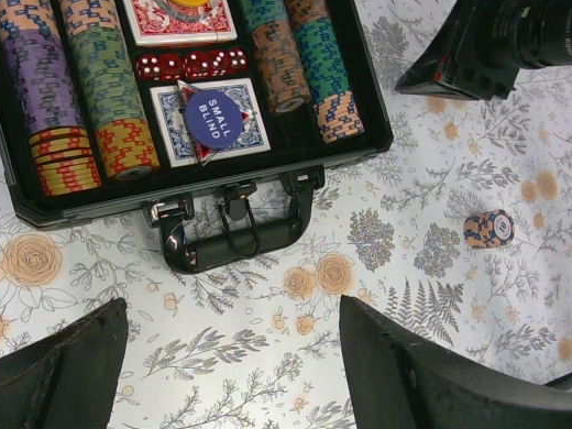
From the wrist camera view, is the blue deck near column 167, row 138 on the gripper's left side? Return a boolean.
True
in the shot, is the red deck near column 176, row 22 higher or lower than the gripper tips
The red deck near column 176, row 22 is higher in the shot.
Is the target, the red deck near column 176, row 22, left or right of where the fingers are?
The red deck near column 176, row 22? left.
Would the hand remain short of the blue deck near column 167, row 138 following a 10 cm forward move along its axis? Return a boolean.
True
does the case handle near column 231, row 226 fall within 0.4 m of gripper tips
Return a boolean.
True
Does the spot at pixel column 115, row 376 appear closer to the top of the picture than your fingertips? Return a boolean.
False.
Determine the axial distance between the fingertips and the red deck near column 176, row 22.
Close to 0.288 m.
